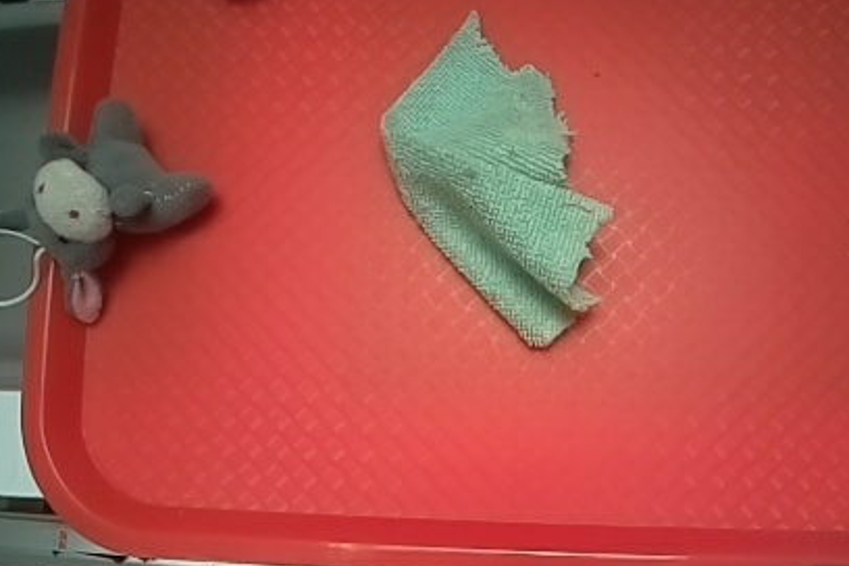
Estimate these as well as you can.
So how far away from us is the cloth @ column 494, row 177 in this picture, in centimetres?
25 cm

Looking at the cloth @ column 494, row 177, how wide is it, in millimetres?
69 mm

